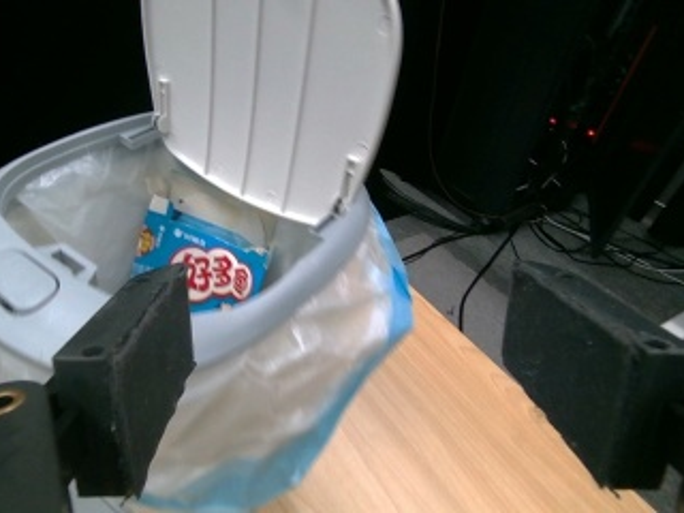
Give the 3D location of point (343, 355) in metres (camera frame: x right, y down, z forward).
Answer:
(0.000, 0.045, 0.213)

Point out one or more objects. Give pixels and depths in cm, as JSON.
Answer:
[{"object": "packet", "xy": [206, 266], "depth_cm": 34.3}, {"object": "thin liner", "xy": [306, 362], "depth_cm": 20.3}]

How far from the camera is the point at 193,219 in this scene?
0.351 m

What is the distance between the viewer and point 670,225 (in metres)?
1.894

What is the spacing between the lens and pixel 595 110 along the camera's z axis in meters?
1.858

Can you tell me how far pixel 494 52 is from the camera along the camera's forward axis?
4.783ft

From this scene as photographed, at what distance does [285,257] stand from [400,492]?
0.739 feet

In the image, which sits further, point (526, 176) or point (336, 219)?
point (526, 176)

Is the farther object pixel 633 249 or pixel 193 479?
pixel 633 249

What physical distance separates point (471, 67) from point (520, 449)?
53.13 inches

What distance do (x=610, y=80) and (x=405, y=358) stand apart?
177.7 cm

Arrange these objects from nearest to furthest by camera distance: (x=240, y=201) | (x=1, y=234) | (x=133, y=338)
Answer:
(x=133, y=338), (x=1, y=234), (x=240, y=201)

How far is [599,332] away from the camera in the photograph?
75mm

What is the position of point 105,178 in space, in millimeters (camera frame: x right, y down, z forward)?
(-156, -52, 296)

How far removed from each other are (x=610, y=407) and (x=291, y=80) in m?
0.222

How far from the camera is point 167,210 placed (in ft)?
1.112

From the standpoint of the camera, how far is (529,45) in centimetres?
140.9

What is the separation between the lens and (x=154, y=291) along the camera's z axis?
3.25 inches
